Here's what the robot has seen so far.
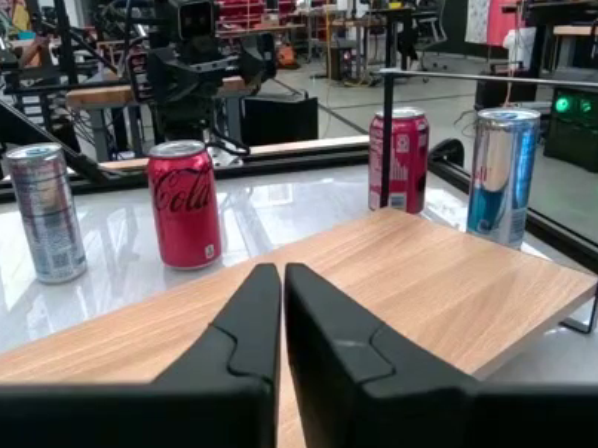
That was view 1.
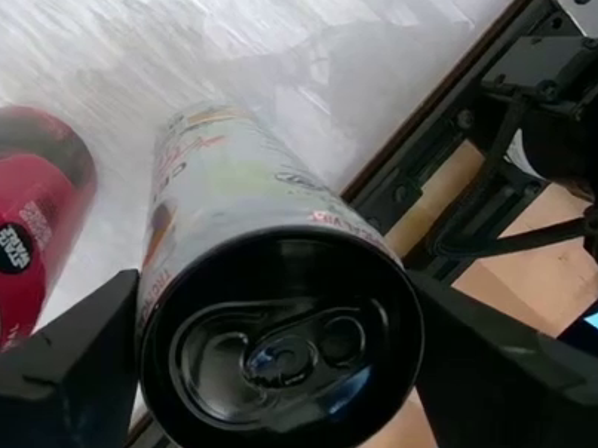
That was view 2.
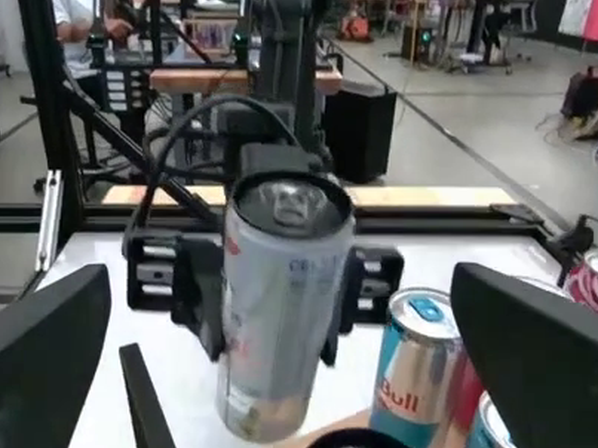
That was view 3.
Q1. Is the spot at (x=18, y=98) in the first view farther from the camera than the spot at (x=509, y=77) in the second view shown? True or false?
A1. True

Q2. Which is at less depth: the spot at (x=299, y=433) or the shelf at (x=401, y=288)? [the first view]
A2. spot at (x=299, y=433)

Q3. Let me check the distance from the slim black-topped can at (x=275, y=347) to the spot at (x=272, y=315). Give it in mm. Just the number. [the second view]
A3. 7

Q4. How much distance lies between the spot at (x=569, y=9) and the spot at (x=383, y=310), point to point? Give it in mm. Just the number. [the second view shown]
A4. 198

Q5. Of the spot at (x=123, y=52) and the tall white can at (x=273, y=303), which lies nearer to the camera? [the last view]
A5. tall white can at (x=273, y=303)

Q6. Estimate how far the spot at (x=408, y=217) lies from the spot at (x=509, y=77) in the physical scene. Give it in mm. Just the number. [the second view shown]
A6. 80

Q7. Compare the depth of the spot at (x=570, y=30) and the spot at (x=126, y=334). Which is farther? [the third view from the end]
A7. spot at (x=570, y=30)

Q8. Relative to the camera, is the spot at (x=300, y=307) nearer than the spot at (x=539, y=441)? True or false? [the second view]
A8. False

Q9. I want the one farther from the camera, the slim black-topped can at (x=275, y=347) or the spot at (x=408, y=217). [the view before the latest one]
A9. spot at (x=408, y=217)

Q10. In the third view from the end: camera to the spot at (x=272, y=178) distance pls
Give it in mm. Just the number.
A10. 780

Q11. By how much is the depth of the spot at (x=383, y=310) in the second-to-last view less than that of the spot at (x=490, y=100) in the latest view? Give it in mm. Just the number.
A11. 4888

